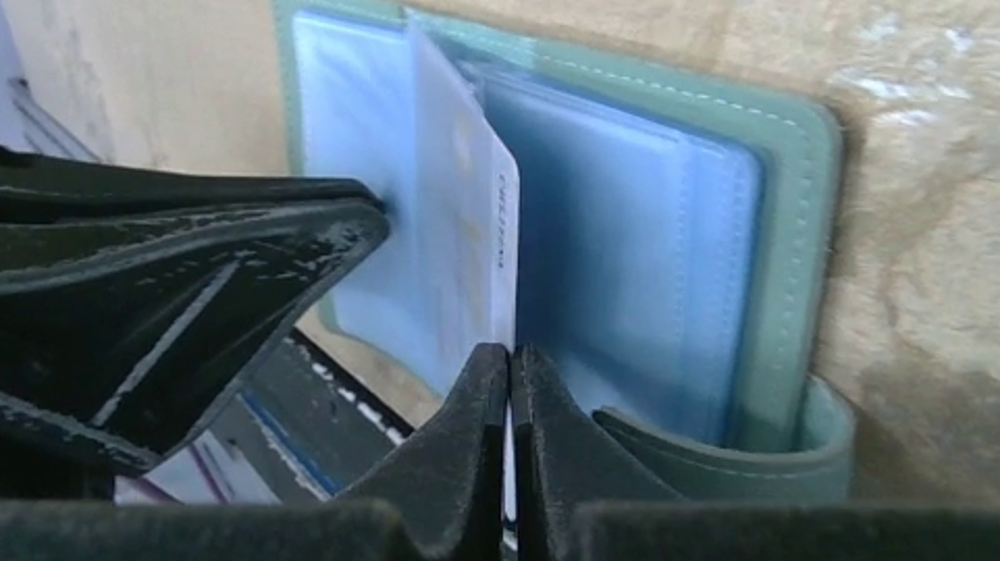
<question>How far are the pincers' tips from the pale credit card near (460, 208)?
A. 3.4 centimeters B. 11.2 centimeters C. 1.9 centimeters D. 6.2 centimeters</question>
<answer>A</answer>
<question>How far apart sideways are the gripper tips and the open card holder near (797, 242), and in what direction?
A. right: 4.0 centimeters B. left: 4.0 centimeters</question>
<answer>A</answer>
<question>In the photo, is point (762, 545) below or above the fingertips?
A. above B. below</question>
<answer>B</answer>
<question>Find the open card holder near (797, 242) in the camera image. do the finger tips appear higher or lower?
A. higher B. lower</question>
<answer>B</answer>
